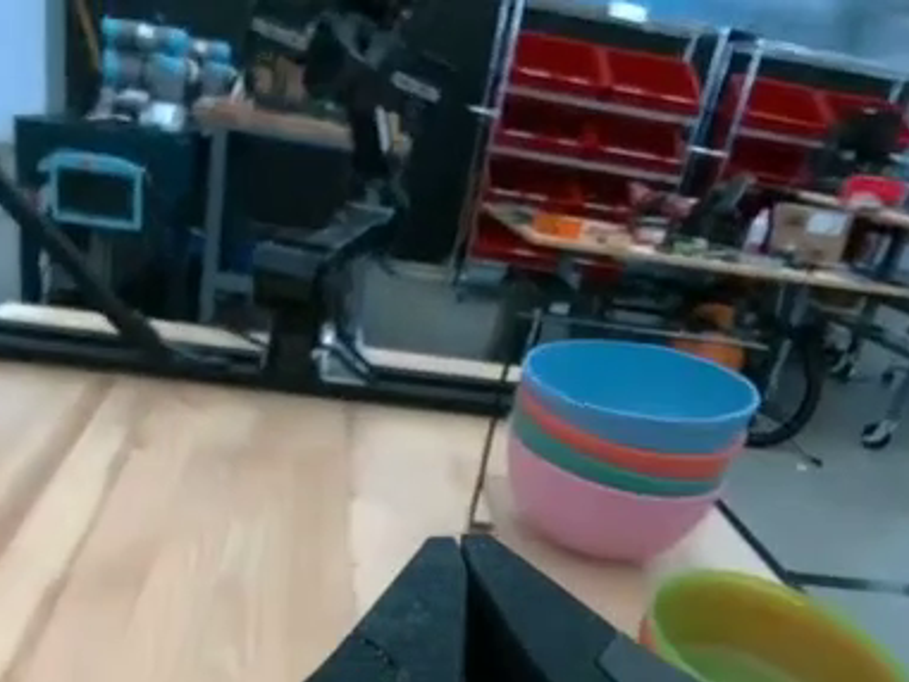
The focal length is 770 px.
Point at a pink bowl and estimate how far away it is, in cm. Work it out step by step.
Location: (616, 525)
Opposite edges: (510, 485), (688, 532)
Size in the image = sqrt((688 - 510)^2 + (532 - 485)^2) = 184 px
True size ≈ 11.5 cm
Distance = focal length * true size / size in the image = 770 * 11.5 / 184 = 48.1 cm
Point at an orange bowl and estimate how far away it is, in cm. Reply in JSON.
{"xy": [673, 466], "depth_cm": 44.9}
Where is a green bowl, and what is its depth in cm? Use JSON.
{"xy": [542, 442], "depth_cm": 48.1}
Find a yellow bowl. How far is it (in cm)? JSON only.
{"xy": [733, 623], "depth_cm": 39.7}
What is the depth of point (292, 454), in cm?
69.6
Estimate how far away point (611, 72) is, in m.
4.354
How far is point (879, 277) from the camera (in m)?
3.378
